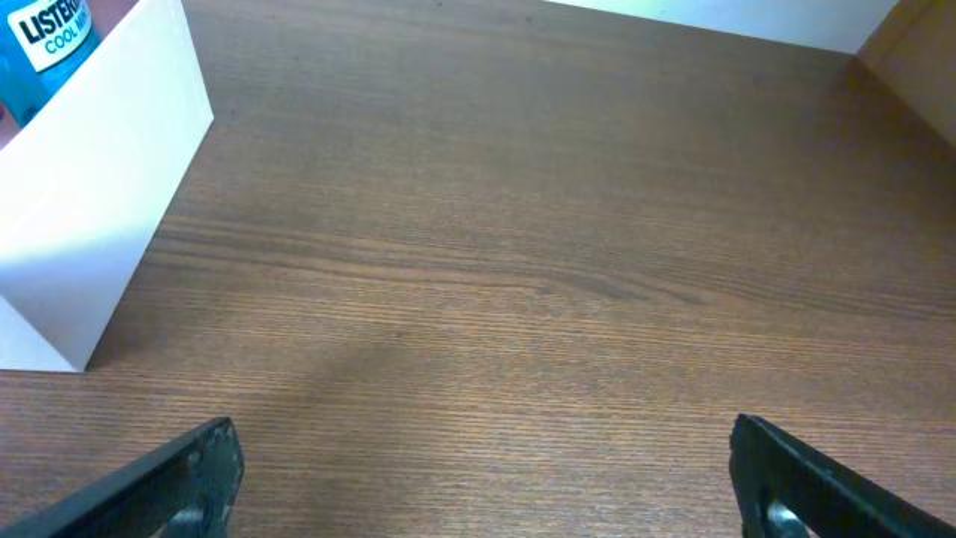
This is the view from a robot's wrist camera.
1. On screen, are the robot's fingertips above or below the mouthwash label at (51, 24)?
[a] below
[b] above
[a] below
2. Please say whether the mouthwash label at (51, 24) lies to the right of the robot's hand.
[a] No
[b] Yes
[a] No
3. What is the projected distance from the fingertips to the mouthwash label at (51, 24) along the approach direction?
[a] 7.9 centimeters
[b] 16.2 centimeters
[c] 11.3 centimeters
[b] 16.2 centimeters
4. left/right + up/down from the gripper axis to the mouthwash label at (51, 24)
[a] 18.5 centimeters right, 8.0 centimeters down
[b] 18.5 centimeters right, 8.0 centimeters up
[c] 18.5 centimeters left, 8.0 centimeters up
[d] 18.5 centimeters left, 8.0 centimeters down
[c] 18.5 centimeters left, 8.0 centimeters up
